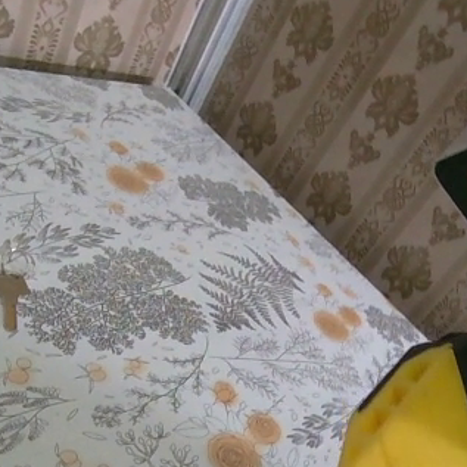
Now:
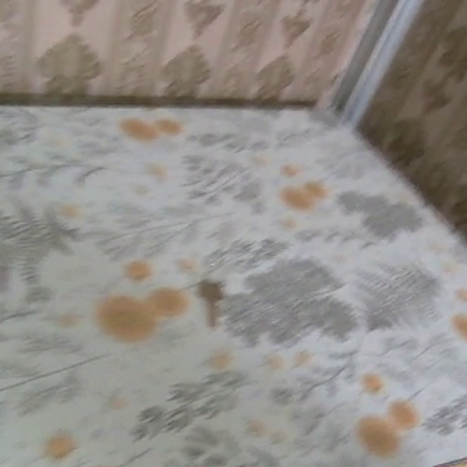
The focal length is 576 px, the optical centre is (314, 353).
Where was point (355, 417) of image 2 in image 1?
[205, 435]
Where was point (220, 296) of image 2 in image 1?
[23, 291]
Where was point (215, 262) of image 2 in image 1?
[18, 249]
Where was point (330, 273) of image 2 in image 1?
[171, 265]
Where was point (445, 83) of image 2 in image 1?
[295, 63]
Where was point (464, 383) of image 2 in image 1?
[332, 386]
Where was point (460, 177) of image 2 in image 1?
[314, 166]
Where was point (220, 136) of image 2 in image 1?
[27, 101]
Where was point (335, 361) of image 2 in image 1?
[177, 369]
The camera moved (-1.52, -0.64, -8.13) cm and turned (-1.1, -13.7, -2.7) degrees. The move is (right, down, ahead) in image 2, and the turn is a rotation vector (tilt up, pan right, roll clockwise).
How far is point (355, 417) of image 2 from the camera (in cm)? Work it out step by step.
Match in image 1: (205, 435)
Lens distortion: small
Without the rotation = (205, 435) rotated by (1.1, 13.7, 2.7) degrees = (341, 421)
Parallax in x = 341 − 355 = -14 px
Pixels from centre = 341 − 314 = 27 px
Depth = (focal length × move right − pixels from centre × move ahead) / parallax = (576 × (-1.52) − 27 × (-8.13)) / (-14) = (-875.52 − (-219.51)) / (-14) = -656.01 / (-14) = 46.9 cm
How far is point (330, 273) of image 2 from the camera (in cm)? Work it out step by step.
Match in image 1: (171, 265)
Lens distortion: small
Without the rotation = (171, 265) rotated by (1.1, 13.7, 2.7) degrees = (316, 253)
Parallax in y = 253 − 273 = -20 px
Pixels from centre = 253 − 353 = -100 px
Depth = (focal length × move down − pixels from centre × move ahead) / parallax = (576 × (-0.64) − (-100) × (-8.13)) / (-20) = (-368.64 − 813) / (-20) = -1181.64 / (-20) = 59.1 cm
